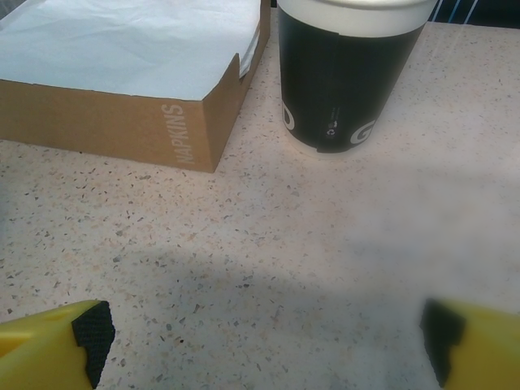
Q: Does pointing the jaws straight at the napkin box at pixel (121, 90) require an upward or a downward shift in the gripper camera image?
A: up
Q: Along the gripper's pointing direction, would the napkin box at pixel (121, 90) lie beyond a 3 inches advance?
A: yes
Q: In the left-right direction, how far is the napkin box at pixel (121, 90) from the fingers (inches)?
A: 3 left
